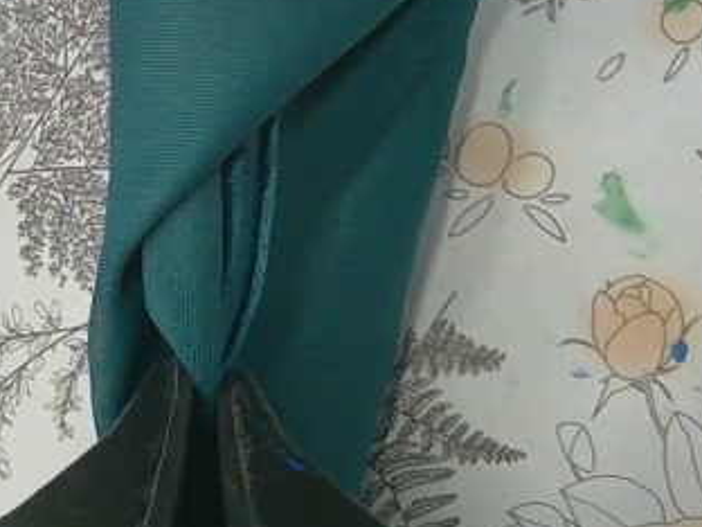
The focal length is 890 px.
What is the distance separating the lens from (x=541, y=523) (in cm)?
17.7

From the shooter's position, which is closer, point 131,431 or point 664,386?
point 131,431

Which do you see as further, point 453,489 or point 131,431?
point 453,489

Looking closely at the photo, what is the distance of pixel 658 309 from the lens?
174 millimetres

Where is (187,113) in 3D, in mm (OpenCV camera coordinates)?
(-25, -23, 133)

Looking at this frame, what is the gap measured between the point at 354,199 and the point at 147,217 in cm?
4.3

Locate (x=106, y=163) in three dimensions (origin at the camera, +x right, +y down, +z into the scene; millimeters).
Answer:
(-60, -25, 211)

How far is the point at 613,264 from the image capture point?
177mm

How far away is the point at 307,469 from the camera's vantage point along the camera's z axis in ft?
0.320

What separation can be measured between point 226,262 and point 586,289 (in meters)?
0.075

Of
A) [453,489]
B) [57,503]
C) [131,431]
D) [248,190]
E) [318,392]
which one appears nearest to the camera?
[57,503]

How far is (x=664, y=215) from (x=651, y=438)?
41 millimetres

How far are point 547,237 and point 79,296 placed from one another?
109mm

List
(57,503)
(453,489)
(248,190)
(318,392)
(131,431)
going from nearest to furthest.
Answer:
(57,503) → (131,431) → (248,190) → (318,392) → (453,489)

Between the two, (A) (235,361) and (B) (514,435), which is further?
(B) (514,435)

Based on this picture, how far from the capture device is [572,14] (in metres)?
0.182

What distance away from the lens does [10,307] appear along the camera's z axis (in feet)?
0.710

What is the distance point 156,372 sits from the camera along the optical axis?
133 mm

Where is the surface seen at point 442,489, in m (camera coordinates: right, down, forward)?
(0.018, 0.046, 0.183)

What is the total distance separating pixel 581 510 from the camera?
0.575ft

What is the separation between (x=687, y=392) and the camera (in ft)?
0.563

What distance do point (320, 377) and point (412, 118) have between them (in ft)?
0.168

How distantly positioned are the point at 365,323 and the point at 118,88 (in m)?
0.063
